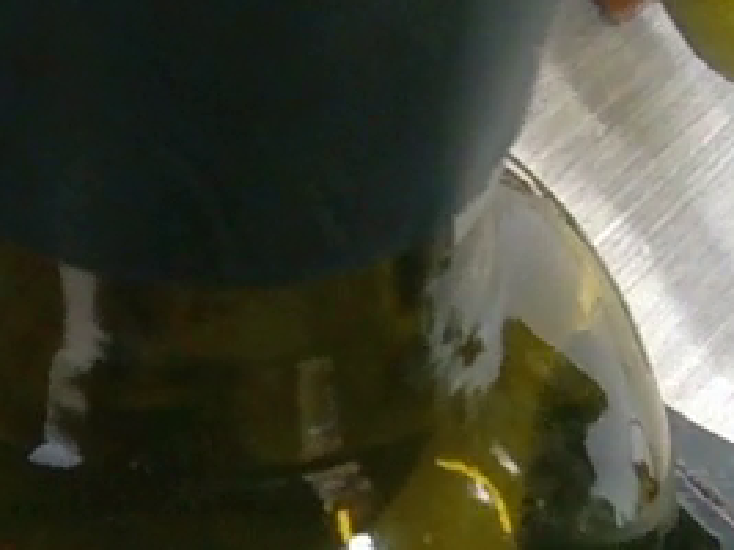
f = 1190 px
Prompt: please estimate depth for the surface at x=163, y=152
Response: 6.0 centimeters.

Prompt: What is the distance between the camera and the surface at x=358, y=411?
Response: 7.8 centimeters.

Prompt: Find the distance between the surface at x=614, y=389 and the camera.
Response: 9.9 centimeters.

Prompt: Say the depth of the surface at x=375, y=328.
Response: 7.4 centimeters.

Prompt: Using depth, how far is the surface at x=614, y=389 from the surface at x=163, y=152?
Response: 5.1 centimeters.

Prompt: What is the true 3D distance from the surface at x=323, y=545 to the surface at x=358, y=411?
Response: 0.9 centimeters.

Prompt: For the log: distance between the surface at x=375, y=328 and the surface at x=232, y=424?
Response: 1.1 centimeters.

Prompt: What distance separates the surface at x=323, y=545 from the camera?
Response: 7.9 centimeters.

